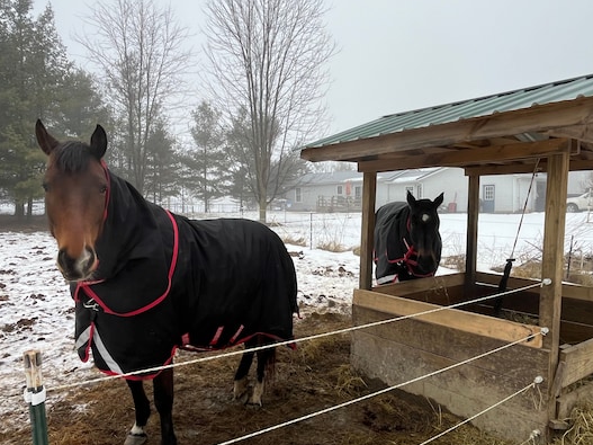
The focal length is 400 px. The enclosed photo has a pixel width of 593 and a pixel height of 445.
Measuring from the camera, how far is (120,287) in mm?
2188

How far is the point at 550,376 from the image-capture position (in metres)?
2.49

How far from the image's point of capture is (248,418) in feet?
10.2

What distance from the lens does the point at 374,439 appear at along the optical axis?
2729 millimetres

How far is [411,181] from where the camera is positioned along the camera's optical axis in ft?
93.8

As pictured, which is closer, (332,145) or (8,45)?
(332,145)

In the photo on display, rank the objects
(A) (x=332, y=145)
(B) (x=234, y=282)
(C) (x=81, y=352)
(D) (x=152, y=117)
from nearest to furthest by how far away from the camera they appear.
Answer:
(C) (x=81, y=352)
(B) (x=234, y=282)
(A) (x=332, y=145)
(D) (x=152, y=117)

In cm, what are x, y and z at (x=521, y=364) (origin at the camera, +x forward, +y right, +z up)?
(261, 150, -94)

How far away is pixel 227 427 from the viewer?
2966 mm

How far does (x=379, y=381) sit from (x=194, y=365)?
197cm

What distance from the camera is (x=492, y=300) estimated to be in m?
4.60

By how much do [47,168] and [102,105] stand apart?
747 inches

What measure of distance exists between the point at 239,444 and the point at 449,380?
160 centimetres

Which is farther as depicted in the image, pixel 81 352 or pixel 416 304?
pixel 416 304

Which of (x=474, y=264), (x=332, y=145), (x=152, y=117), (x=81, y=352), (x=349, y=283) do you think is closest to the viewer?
(x=81, y=352)

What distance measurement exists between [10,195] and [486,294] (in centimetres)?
1739

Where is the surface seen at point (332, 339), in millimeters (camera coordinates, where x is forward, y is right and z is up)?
(4628, 421, -1351)

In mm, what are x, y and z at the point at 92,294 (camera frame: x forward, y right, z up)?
(2178, -1071, -381)

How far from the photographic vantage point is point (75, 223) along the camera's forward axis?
6.17 feet

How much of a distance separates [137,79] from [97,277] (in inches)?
498

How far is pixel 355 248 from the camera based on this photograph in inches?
465

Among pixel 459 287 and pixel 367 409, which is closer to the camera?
pixel 367 409

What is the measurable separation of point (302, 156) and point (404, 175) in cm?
2850
